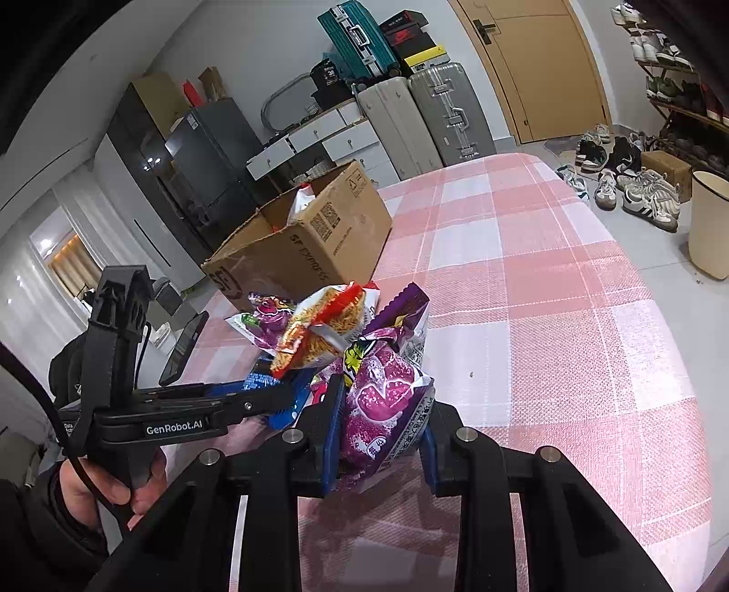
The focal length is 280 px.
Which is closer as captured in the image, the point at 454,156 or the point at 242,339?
the point at 242,339

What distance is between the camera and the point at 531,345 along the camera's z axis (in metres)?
0.180

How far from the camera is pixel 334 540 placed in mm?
140

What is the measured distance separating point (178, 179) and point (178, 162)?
10.95 inches

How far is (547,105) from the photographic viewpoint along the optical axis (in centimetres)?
150.3

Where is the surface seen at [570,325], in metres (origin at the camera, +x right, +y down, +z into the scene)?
(0.145, 0.009, 0.172)

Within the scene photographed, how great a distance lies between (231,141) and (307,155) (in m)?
0.781

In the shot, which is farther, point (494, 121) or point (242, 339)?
point (494, 121)

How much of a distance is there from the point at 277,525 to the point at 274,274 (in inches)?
11.35

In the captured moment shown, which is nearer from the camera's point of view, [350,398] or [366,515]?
[350,398]

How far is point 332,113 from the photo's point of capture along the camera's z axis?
1.580 metres

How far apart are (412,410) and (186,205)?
3.340 m

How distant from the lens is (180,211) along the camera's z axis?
244.9 centimetres

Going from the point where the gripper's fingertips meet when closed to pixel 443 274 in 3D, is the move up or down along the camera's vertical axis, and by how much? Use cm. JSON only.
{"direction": "up", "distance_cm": 7.6}

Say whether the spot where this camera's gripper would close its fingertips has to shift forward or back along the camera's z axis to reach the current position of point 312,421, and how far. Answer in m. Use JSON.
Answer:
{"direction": "back", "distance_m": 0.044}

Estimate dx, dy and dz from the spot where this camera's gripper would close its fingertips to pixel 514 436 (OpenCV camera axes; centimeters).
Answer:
(8.3, 3.9, 1.4)

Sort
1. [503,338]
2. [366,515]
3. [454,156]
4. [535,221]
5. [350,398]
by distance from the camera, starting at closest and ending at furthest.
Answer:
[350,398] → [366,515] → [503,338] → [535,221] → [454,156]

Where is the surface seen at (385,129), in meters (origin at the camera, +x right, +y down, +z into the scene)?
(0.064, -1.260, 1.612)

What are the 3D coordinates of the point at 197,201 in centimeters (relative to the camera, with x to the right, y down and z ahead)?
(-182.9, -115.1, 226.9)

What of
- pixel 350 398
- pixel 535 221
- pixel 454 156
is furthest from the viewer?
pixel 454 156

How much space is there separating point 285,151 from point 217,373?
2.027m

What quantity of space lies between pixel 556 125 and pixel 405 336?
8.782 ft

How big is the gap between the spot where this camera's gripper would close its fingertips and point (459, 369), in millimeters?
91

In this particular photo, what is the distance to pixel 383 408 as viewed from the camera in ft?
0.299

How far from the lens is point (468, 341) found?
0.687 ft

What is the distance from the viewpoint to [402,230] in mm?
385

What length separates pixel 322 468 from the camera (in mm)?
66
